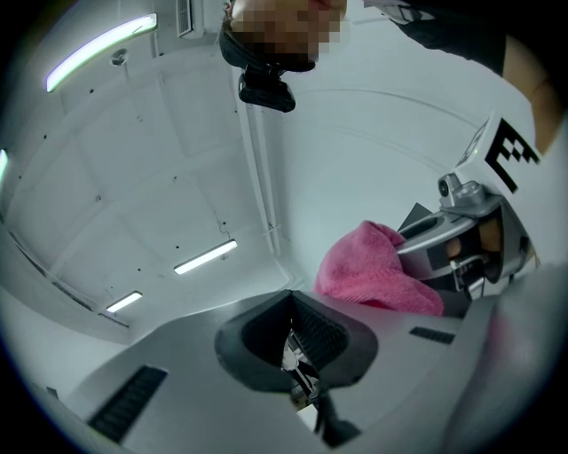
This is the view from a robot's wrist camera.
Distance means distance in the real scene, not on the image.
Between the point at <257, 285> and the point at <230, 174>, the distance is 2.30 m.
The camera's distance to the point at <257, 285> is greater than its distance to the point at <171, 156> by 1.44 m.
In the real scene, the point at <195, 211> and the point at <264, 182> are separated by 1.29 m, point to point.
Of the pair the point at <200, 280> and the point at <195, 211>, the one farther out is the point at <200, 280>.
Looking through the camera, the point at <264, 182> is about 1.79 m away.
The distance between the camera and the point at <230, 174> comes out to 1.99 m.
Seen from the camera, the point at <205, 193> lies at a depth of 1.93 m.
A straight line from the point at <200, 280> to the point at <171, 156> would be 2.64 m long.
